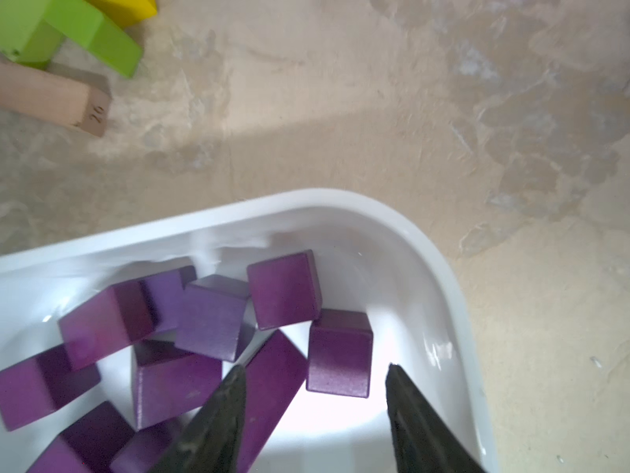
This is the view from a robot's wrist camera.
[request] Does the TCP fall short of the purple cube seen at <39, 385> after 50 mm along its heading? (yes/no)
[reply] no
[request] left/right distance from the fingertips to the purple cube seen at <39, 385>
Use mm.
[reply] 143 left
